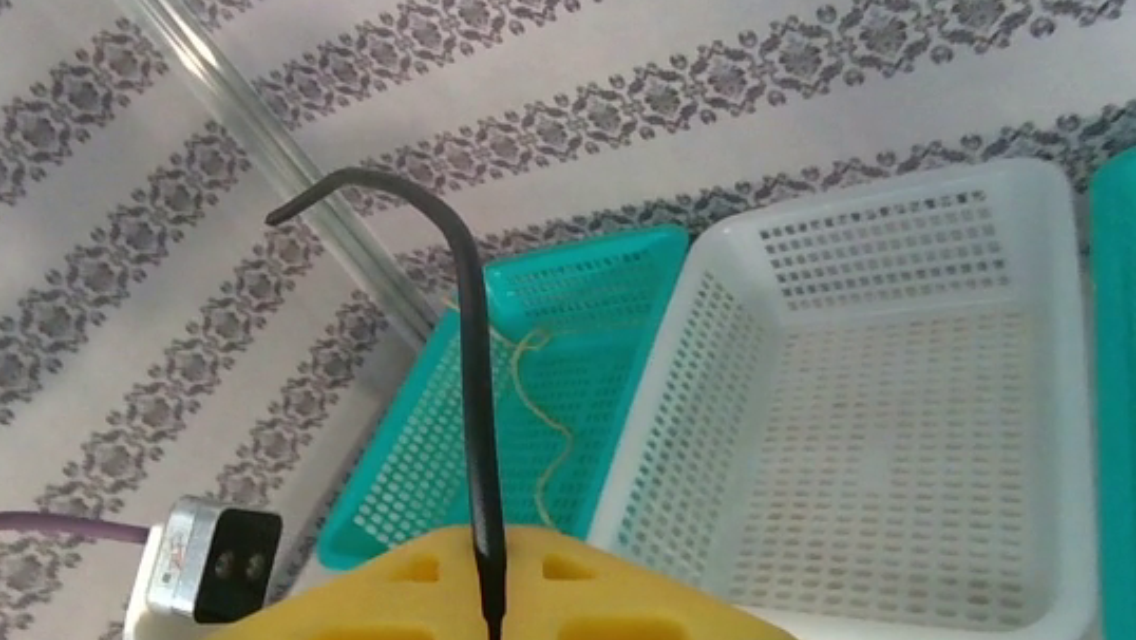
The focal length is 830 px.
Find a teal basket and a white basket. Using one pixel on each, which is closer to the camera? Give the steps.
Teal basket: at (1122, 191), depth ≈ 49.8 cm
White basket: at (854, 455), depth ≈ 57.4 cm
Depths: 49.8 < 57.4
Closer to the camera: teal basket
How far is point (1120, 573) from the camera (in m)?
0.348
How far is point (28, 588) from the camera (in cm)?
72.8
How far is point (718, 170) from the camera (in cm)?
72.7
